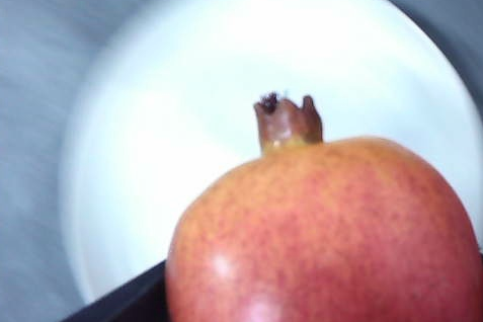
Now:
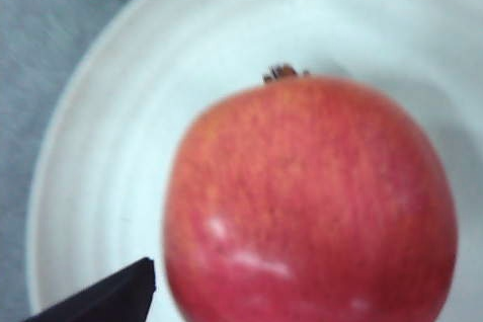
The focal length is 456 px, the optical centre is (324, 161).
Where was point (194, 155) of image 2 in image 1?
moved
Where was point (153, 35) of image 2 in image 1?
[139, 71]
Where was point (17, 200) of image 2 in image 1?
[55, 201]
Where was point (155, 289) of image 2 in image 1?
on the gripper
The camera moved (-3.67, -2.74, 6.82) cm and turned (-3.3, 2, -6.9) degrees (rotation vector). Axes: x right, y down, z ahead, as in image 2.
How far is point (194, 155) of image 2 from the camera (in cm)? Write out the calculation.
In image 1: it moved, so can't triangulate
Depth by eye ≈ 10.4 cm
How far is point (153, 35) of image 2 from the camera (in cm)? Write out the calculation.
In image 1: (139, 71)
Lens distortion: small
Corrected for the turn = (139, 71) rotated by (3.3, -2, 6.9) degrees = (132, 19)
Parallax in x = 132 - 153 = -21 px
Pixels from centre = 132 - 324 = -192 px
Depth = (focal length · move right - pixels from centre · move ahead) / parallax = (456 · (-3.67) - (-192) · 6.82) / (-21) = (-1673.52 - (-1309.44)) / (-21) = -364.08 / (-21) = 17.3 cm
